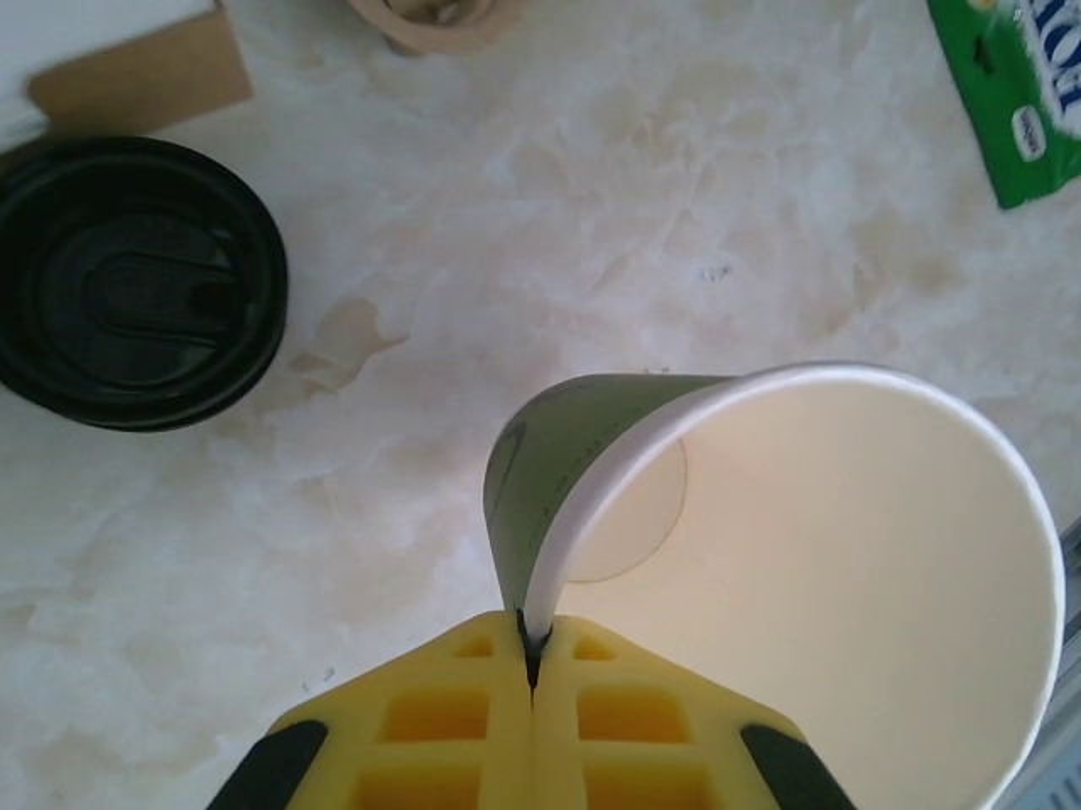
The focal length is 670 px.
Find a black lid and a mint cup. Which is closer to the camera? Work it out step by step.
Black lid: pixel (144, 282), depth ≈ 22.1 cm
Mint cup: pixel (820, 535), depth ≈ 14.4 cm
Compare the depths: 14.4 < 22.1
Closer to the camera: mint cup
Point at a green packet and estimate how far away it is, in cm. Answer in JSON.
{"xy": [1010, 49], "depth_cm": 30.9}
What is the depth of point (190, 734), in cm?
24.4
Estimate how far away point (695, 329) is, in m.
0.291
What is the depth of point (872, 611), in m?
0.132
